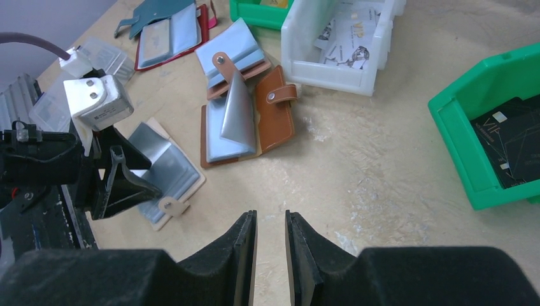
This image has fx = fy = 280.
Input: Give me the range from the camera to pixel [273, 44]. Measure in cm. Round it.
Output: About 44cm.
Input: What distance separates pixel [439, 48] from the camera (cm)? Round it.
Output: About 34cm.
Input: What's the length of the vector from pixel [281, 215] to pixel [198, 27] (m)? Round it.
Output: About 0.38m.
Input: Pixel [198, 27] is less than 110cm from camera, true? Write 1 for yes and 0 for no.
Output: 1
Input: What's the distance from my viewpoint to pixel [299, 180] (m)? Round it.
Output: About 0.35m.
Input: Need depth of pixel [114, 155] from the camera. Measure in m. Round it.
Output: About 0.28m.
